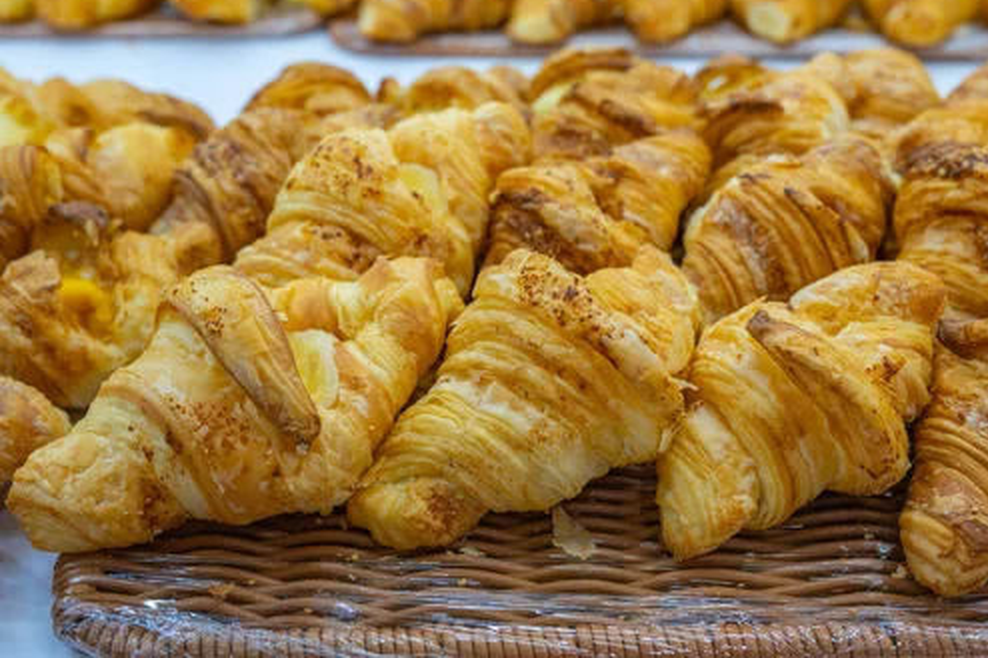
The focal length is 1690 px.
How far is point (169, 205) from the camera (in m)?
0.628
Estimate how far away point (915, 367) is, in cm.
53.0
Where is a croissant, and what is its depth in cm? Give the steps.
Location: (241, 407)
Opposite edges: (21, 523), (453, 291)
Span in pixels = √((453 - 21)² + (523 - 291)²) = 490 px
True span ≈ 14.5 cm
Distance = focal length × true span / span in pixels = 1690 × 14.5 / 490 = 50.0 cm
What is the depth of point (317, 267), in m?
0.562
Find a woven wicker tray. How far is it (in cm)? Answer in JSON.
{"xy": [679, 51], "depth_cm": 98.3}
